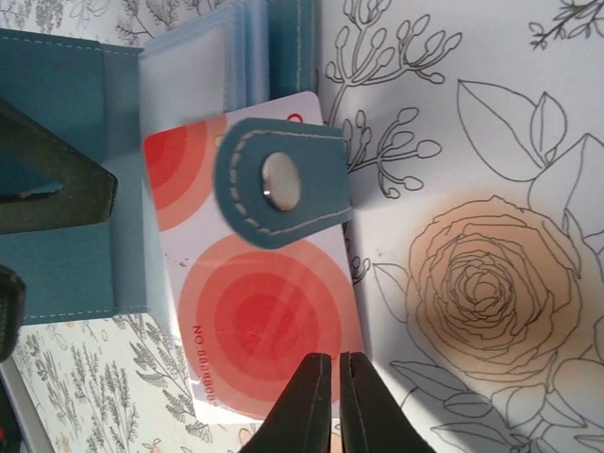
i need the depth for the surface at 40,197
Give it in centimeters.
The depth of the surface at 40,197 is 13.1 cm.
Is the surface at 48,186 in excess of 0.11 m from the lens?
yes
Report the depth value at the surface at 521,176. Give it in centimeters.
The range from the camera to the surface at 521,176 is 7.6 cm.
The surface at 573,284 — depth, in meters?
From where the picture was taken, the surface at 573,284 is about 0.071 m away.
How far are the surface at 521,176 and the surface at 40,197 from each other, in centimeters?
The distance from the surface at 521,176 to the surface at 40,197 is 13.5 cm.
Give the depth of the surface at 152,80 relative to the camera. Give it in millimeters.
The distance between the lens and the surface at 152,80 is 143 mm.
